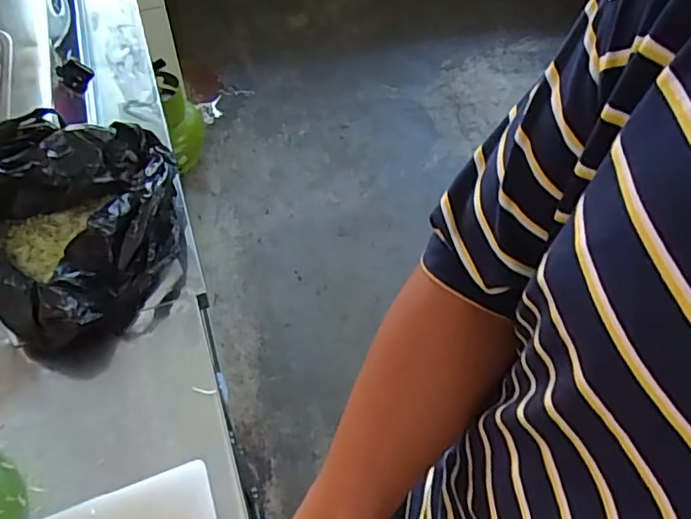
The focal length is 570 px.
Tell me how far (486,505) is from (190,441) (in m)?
0.323

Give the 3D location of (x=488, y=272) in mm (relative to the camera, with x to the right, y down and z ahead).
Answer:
(88, 7, 364)

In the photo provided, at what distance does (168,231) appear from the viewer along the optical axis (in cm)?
70.5

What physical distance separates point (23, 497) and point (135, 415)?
0.118 metres

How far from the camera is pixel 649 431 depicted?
236 millimetres

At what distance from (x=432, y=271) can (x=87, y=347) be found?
0.425 metres

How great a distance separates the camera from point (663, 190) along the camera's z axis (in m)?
0.222

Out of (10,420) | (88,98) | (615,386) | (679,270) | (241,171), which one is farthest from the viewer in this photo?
(241,171)

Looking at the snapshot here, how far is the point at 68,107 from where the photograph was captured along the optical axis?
2.570 feet

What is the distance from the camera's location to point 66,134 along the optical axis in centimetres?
65.5

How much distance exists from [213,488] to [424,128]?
5.102 ft

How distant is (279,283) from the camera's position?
1.582 meters

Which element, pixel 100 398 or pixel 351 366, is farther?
pixel 351 366

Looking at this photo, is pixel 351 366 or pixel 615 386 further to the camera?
pixel 351 366

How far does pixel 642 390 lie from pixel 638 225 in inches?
2.53

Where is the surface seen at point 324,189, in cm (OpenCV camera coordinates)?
(-6.7, -21.9, 177.2)

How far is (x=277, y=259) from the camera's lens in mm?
1620

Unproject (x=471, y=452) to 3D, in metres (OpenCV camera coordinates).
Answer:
(0.082, 0.125, 0.393)

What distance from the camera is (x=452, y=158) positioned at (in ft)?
6.038

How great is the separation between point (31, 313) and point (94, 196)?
0.171 metres

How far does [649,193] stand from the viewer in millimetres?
227

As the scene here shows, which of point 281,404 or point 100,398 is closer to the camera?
point 100,398

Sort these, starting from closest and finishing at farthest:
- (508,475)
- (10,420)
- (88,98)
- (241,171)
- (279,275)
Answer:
1. (508,475)
2. (10,420)
3. (88,98)
4. (279,275)
5. (241,171)
